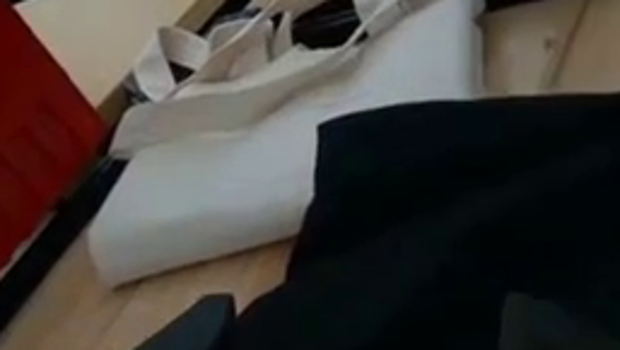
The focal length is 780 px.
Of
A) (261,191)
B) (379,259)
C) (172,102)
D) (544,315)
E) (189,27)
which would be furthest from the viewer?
(189,27)

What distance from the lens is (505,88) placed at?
1.698 feet

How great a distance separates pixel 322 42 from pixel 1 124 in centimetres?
26.9

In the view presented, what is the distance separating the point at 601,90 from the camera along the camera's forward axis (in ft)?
1.53

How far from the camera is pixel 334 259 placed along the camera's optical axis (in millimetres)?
424

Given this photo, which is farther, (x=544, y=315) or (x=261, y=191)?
(x=261, y=191)

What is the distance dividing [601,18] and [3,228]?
461mm

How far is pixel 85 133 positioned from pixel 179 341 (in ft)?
2.02

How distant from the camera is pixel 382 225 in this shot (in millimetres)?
420

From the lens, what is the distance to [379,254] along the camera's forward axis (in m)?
0.40

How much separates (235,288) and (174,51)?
13.93 inches

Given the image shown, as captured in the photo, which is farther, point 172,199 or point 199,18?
point 199,18

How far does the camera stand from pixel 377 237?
16.38 inches

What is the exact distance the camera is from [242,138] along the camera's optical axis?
0.58 m

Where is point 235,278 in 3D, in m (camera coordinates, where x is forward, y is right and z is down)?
(0.500, -0.048, 0.067)

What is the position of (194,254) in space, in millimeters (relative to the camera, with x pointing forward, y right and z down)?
(522, -78, 54)

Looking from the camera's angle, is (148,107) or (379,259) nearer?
(379,259)

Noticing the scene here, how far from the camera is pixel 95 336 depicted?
532 millimetres

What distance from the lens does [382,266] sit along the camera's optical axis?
0.39m

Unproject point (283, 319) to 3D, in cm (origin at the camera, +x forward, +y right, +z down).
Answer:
(39.9, -1.4, 7.4)

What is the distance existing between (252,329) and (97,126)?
346 millimetres

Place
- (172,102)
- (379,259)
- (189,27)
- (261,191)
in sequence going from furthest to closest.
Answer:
1. (189,27)
2. (172,102)
3. (261,191)
4. (379,259)

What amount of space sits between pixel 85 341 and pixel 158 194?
0.11 meters
